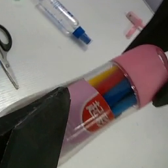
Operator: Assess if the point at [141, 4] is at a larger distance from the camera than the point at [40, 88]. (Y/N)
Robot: Y
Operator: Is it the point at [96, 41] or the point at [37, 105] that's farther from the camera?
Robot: the point at [96, 41]
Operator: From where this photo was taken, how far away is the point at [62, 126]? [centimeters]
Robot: approximately 13.9 centimetres
